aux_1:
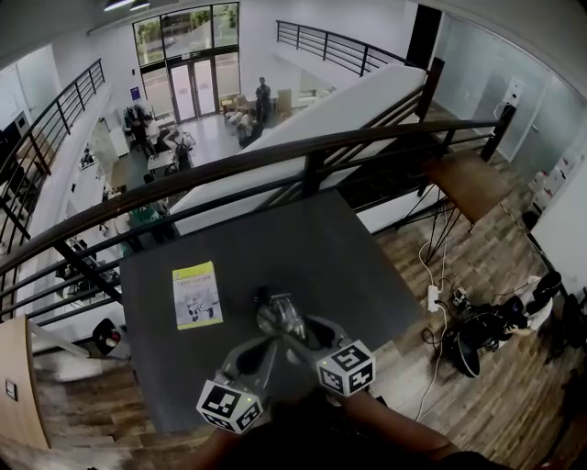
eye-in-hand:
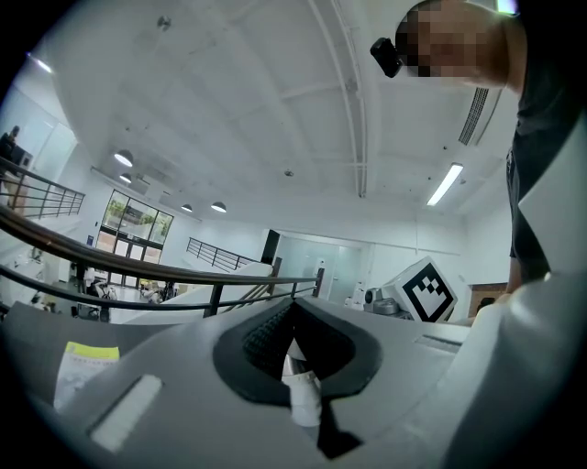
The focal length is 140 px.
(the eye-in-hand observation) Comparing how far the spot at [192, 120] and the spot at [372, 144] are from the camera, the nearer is the spot at [372, 144].
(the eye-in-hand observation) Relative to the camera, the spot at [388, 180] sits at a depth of 9.0ft.
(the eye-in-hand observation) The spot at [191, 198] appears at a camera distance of 18.5ft.
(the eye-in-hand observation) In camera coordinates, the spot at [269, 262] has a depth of 17.3ft.
